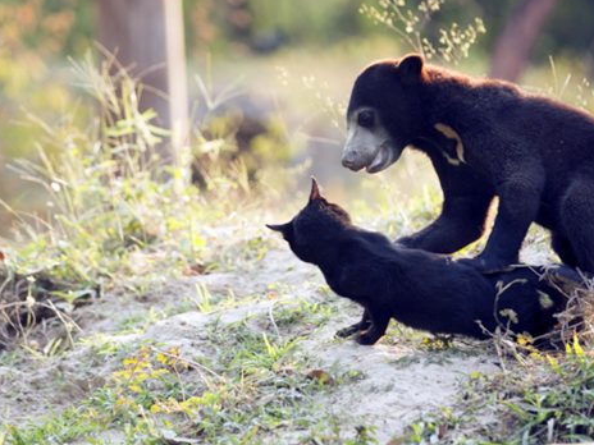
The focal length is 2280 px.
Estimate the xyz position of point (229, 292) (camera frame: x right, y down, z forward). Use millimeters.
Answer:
(-356, 370, 12113)

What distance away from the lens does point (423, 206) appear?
13827mm

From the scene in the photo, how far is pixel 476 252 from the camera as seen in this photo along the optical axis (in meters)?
11.9

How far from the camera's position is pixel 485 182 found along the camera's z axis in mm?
10874

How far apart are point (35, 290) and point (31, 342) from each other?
735 millimetres

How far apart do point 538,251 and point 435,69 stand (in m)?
1.58

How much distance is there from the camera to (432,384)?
9101mm

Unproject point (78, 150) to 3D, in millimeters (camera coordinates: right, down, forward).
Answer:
(-1355, -449, 14164)

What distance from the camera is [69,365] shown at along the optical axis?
10.9 meters

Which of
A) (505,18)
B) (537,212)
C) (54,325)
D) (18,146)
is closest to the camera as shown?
(537,212)

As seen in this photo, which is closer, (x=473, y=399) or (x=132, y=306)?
(x=473, y=399)

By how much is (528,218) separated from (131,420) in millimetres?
1924

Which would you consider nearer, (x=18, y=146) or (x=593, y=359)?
(x=593, y=359)

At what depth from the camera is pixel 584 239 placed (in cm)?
988

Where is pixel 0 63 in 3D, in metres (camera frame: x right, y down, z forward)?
(-4.24, -2.28, 32.59)

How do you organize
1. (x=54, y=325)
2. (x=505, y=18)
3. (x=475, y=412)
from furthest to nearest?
(x=505, y=18)
(x=54, y=325)
(x=475, y=412)

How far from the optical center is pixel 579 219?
9.91 meters

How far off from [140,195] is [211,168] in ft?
3.76

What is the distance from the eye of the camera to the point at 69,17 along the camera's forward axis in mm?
30690

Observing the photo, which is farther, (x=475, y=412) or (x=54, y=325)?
(x=54, y=325)

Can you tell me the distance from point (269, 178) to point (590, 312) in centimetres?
1142

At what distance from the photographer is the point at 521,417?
8456 mm

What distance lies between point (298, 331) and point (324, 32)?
54134 mm
